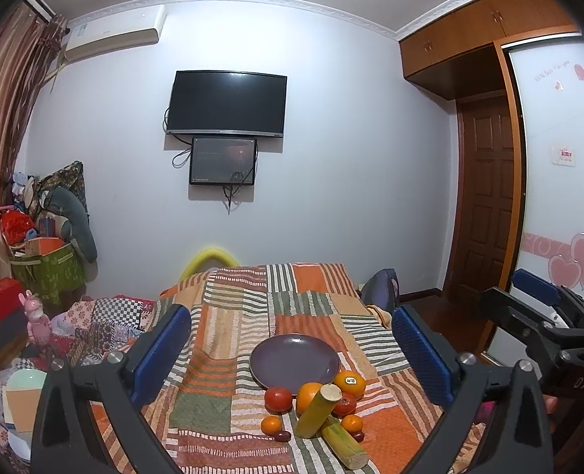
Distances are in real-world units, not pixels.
The distance from pixel (284, 64) to pixel (318, 416) is 6.0 feet.
Between pixel (359, 370) and pixel (113, 342), the object deeper in the scene is pixel (113, 342).
The estimated distance from pixel (359, 370) to pixel (224, 42) is 6.3 feet.
The range from the camera to pixel (318, 416) is 0.9 feet.
Seen from the camera, pixel (224, 42) lies at a depth of 4.0 feet.
Pixel (284, 64) appears at a camera distance of 4.5 feet.
Of pixel (159, 101) and pixel (361, 126), the one nearer the lens is pixel (159, 101).
The segment joining pixel (113, 342) and pixel (361, 126) has a length of 6.4 feet.
